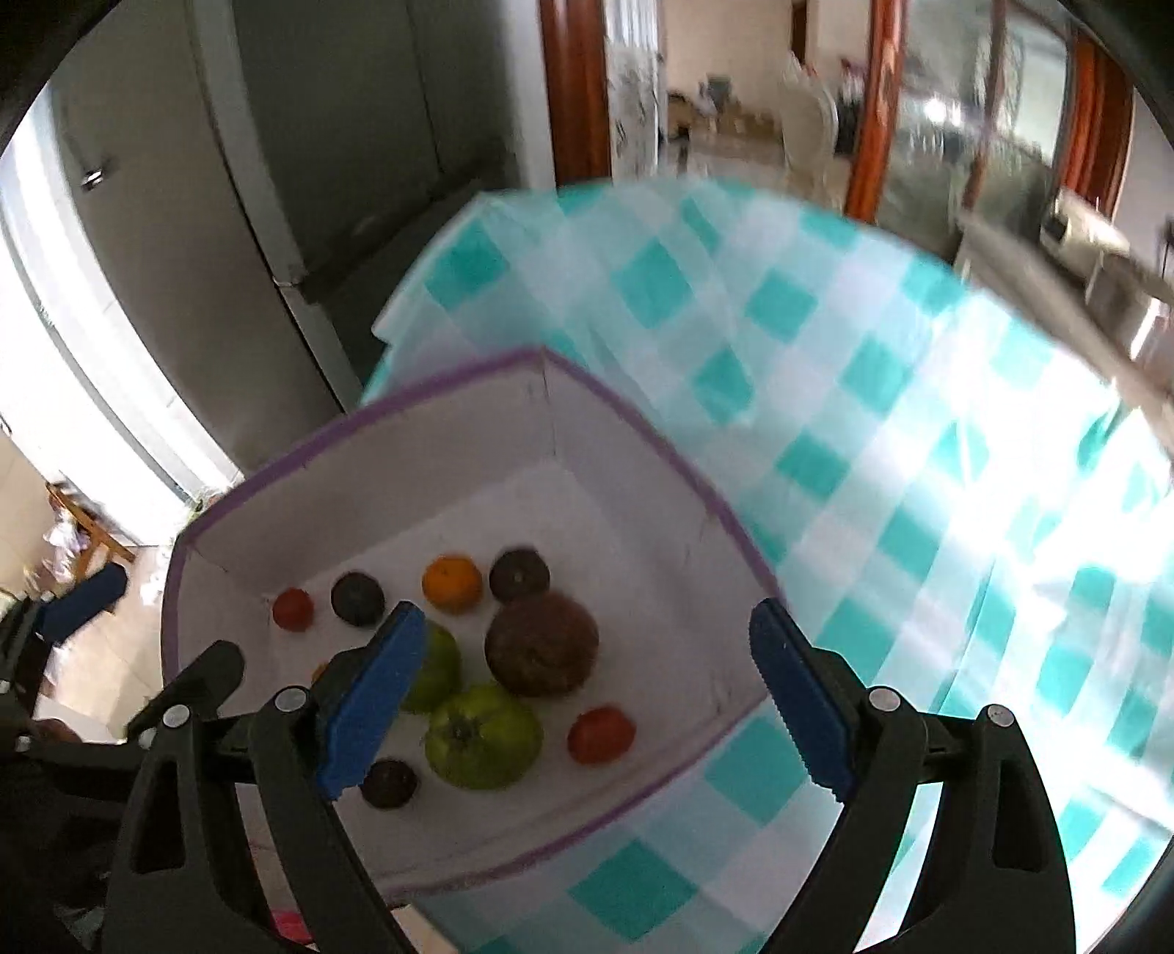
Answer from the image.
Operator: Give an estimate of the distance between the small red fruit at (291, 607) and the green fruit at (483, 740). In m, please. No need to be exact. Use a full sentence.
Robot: The real-world distance between the small red fruit at (291, 607) and the green fruit at (483, 740) is approximately 0.19 m.
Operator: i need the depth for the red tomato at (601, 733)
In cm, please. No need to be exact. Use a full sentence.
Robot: The red tomato at (601, 733) appears at a camera distance of 23 cm.
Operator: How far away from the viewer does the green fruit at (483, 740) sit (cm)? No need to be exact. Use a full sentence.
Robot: From the viewpoint of this photo, the green fruit at (483, 740) is 20 cm away.
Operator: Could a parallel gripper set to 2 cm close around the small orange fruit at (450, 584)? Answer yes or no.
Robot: no
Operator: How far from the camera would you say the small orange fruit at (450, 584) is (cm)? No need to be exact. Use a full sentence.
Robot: The range from the camera to the small orange fruit at (450, 584) is 28 cm.
